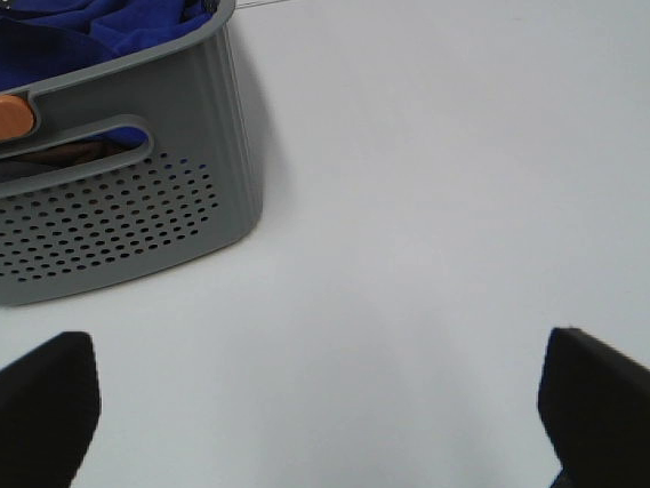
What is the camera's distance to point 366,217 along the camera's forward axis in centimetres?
46.8

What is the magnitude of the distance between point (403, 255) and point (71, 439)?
35.2cm

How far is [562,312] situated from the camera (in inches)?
15.91

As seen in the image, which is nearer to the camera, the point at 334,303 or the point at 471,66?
the point at 334,303

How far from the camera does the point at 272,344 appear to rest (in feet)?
1.319

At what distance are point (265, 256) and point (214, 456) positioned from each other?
0.507ft

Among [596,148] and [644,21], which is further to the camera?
[644,21]

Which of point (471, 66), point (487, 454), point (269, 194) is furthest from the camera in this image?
point (471, 66)

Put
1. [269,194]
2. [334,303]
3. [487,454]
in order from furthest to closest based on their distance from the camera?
[269,194], [334,303], [487,454]

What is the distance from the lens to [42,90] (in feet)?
0.926

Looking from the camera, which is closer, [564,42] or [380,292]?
[380,292]

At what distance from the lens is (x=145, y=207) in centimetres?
37.9

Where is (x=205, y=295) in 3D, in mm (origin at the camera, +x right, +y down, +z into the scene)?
(-91, 39, 431)

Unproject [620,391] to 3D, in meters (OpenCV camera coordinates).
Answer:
(0.049, 0.024, 0.096)

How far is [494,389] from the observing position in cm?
37.3

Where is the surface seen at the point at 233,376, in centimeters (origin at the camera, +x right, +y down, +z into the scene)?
(-6.2, 9.0, 38.9)

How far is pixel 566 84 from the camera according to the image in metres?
0.557

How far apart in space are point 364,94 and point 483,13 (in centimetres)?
19.6

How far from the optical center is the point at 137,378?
39.2 centimetres

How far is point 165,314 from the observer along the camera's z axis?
0.423 meters

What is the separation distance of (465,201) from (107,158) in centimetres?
28.3

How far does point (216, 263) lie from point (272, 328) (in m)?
0.077

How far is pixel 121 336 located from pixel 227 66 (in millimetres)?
210
